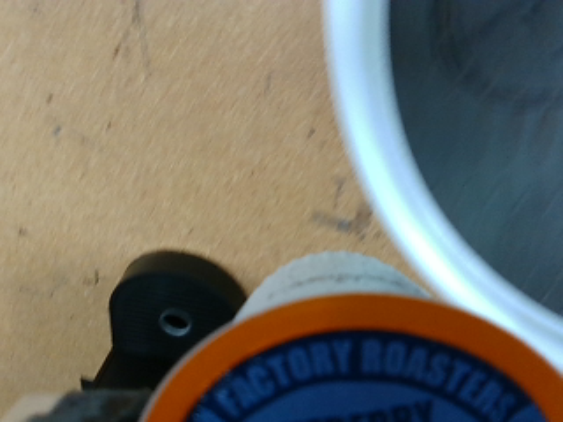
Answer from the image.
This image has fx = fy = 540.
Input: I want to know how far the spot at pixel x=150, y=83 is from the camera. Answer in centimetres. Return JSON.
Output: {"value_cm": 37.9}
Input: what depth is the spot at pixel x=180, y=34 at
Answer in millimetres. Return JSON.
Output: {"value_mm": 356}
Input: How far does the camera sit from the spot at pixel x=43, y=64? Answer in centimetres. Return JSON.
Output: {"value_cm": 38.4}
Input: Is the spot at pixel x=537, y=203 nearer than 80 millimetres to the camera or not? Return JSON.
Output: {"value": false}
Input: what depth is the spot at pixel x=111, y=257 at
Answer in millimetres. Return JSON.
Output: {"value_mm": 476}
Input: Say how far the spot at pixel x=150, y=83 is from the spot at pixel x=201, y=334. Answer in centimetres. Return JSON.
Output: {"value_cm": 21.7}
